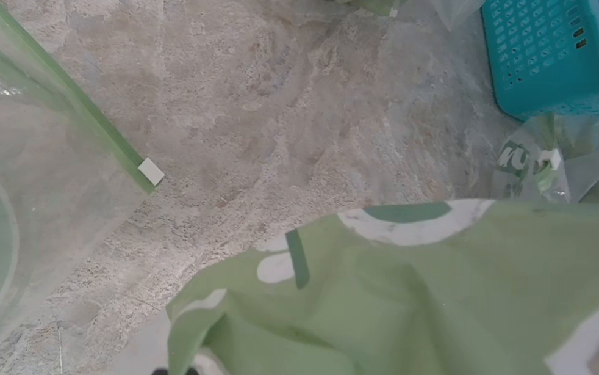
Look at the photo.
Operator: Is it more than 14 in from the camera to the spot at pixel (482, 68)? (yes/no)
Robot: yes
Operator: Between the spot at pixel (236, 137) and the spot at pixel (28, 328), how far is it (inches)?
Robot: about 6.6 in
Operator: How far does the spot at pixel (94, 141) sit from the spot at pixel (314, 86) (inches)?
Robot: about 7.3 in
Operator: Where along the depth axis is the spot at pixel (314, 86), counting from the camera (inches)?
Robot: about 13.4 in
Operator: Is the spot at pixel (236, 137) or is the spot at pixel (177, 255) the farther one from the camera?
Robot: the spot at pixel (236, 137)
